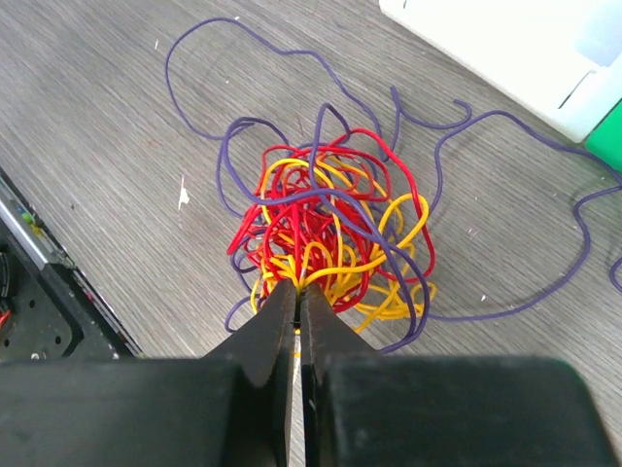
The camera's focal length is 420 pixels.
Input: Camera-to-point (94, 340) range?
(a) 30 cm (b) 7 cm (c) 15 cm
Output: (a) 30 cm
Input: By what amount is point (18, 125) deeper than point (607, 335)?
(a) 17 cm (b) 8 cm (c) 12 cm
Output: (a) 17 cm
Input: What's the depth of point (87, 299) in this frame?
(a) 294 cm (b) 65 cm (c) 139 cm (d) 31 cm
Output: (d) 31 cm
